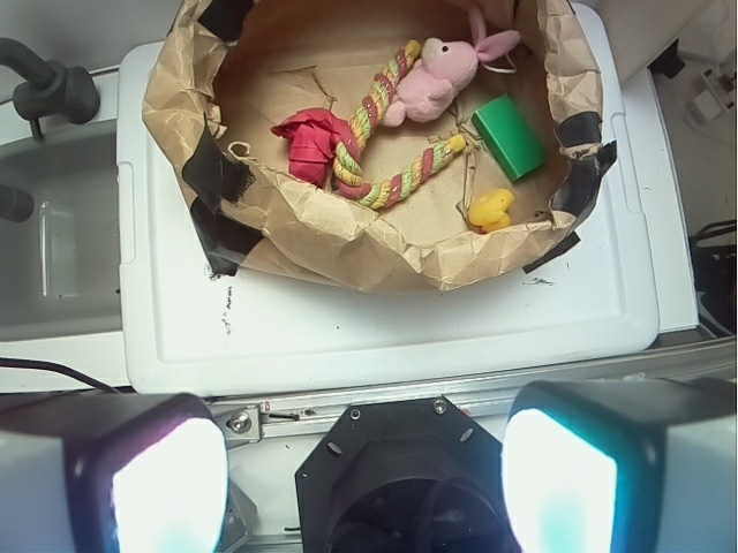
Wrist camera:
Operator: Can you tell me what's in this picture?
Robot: A robot gripper is above a brown paper container on a white lid, holding a pink plush bunny, a colorful twisted rope, a green block, a small yellow toy and something crumpled and red, with a sink off to the left.
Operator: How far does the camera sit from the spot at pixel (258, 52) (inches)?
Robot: 11.6
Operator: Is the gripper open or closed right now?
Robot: It's open.
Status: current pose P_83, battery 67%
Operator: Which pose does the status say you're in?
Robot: The status gives the current pose as P_83.
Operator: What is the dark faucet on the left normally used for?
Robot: Running water into the sink.
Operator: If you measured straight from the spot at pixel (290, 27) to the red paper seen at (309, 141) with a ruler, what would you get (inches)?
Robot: 4.2
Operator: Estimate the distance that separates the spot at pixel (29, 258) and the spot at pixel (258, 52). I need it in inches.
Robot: 10.9
